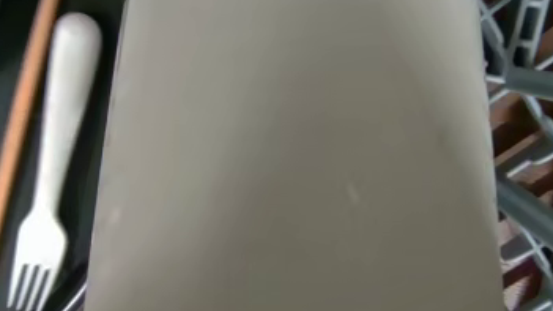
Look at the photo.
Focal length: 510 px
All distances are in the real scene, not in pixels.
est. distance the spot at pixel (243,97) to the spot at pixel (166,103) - 1.1 centimeters
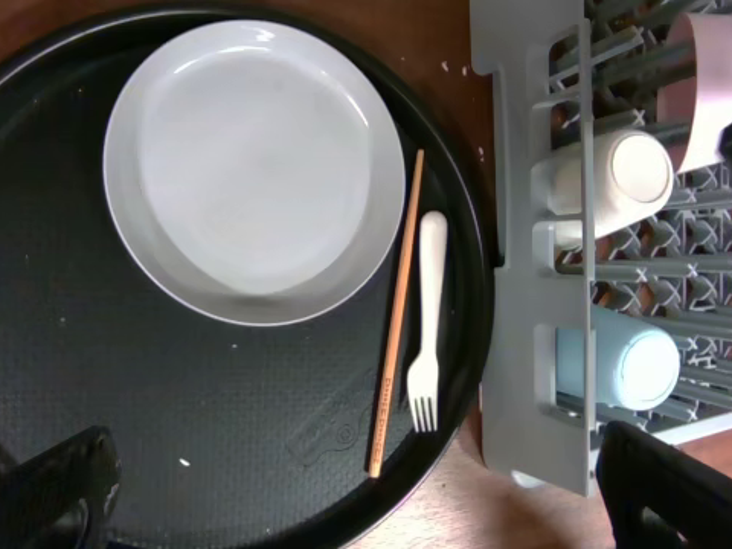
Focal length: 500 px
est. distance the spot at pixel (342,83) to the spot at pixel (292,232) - 10.6 centimeters
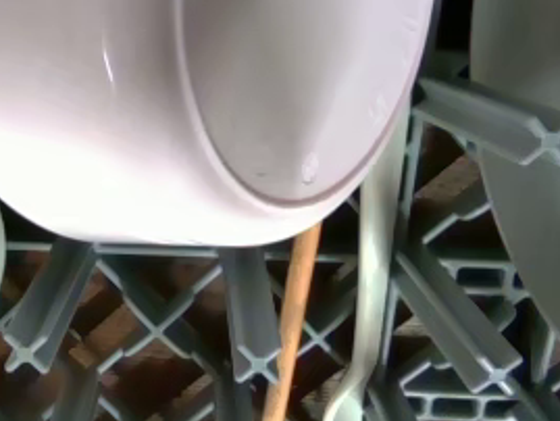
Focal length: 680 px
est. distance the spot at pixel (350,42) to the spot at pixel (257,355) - 6.8 centimeters
